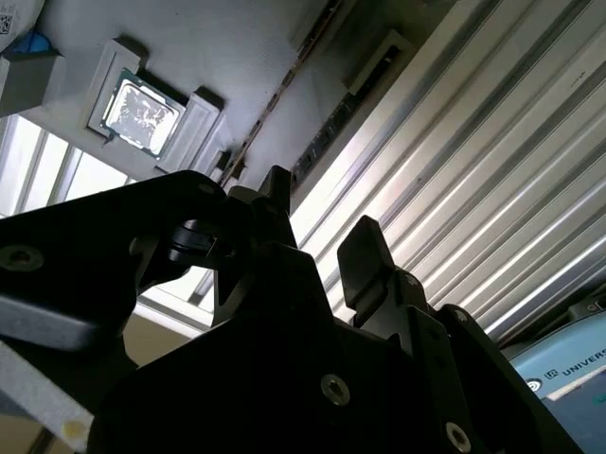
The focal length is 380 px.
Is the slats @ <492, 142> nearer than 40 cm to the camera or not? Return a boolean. true
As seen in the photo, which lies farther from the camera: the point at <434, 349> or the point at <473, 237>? the point at <473, 237>
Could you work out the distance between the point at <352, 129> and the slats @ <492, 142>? about 8.9 cm
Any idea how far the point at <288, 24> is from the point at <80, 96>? about 12.4 cm
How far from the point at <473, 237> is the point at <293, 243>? about 20.4 cm
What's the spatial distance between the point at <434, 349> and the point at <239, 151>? about 17.2 cm
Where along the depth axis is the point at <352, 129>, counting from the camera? about 22.7 cm
